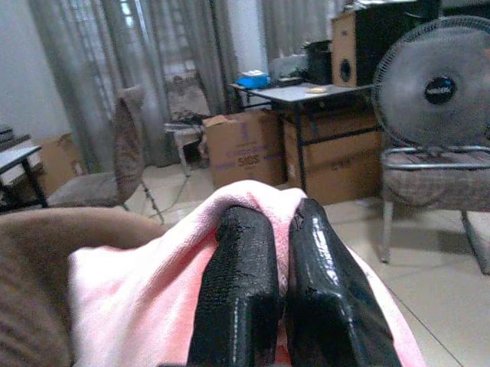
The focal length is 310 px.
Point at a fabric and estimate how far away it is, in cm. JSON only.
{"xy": [135, 296], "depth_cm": 10.1}
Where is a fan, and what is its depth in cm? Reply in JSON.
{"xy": [431, 86], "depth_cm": 110.6}
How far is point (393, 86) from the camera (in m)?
1.184
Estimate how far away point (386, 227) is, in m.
1.277
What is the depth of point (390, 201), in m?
1.210
